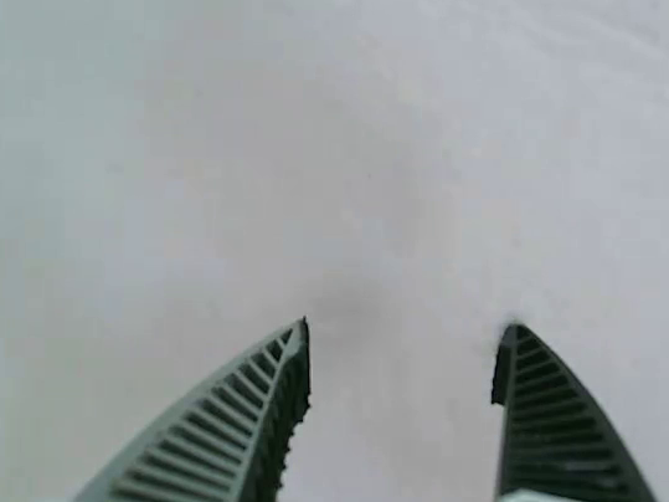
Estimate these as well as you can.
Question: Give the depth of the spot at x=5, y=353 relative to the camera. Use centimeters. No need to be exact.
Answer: 23 cm.

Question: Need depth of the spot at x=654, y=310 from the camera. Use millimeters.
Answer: 161 mm.

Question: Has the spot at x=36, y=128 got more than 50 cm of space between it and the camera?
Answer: No.

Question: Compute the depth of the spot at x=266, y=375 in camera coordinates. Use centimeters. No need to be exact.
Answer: 11 cm.

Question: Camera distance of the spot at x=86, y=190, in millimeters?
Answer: 217 mm.

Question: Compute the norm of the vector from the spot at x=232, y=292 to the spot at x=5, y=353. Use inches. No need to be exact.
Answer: 4 in.

